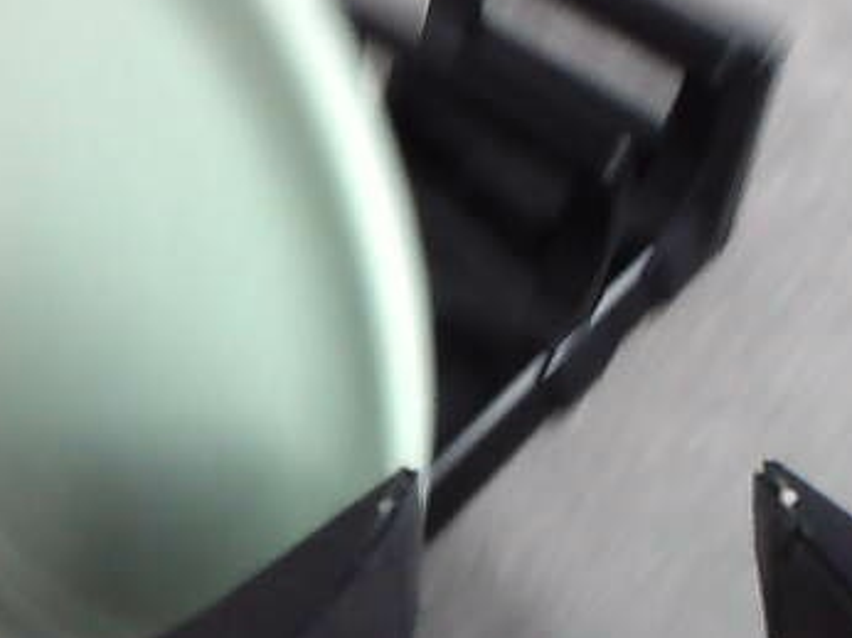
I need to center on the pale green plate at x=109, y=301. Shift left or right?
left
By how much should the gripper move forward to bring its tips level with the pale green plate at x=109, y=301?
7.4 centimeters
